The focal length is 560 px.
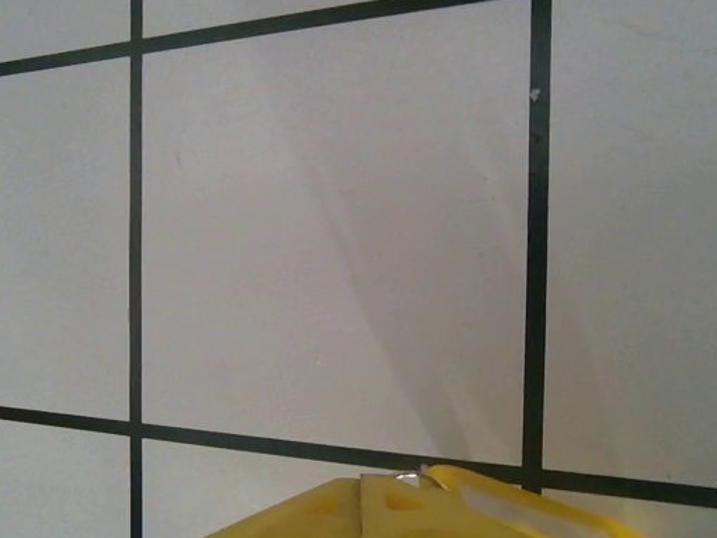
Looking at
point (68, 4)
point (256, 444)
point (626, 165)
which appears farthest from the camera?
point (68, 4)

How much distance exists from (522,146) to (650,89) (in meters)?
0.03

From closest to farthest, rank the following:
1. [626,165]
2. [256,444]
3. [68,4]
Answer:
[626,165], [256,444], [68,4]

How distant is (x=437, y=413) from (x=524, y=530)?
2.9 cm

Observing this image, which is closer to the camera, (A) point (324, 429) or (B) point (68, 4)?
(A) point (324, 429)

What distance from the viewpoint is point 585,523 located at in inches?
4.25

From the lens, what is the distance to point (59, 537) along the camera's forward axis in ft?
0.49

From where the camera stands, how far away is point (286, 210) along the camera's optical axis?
0.13 meters

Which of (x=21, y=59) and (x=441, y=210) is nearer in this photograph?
(x=441, y=210)

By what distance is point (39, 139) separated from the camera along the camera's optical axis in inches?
6.13

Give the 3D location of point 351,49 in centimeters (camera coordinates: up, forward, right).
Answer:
(4.9, 12.7, -0.2)

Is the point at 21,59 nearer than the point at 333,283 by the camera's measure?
No

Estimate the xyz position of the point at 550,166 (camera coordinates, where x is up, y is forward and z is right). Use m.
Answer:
(0.020, 0.113, 0.039)

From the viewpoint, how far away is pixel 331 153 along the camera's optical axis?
128 millimetres

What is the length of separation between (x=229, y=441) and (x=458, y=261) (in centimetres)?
7.1

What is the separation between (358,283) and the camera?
125mm

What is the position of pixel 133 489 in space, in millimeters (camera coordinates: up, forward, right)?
(-59, 143, -60)

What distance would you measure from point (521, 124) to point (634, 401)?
59 millimetres

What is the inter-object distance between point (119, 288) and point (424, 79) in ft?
0.31

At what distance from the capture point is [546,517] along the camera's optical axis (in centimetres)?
11.0

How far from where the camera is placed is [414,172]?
0.12 m

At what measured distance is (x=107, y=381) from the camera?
5.76 inches

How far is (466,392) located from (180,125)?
95 millimetres
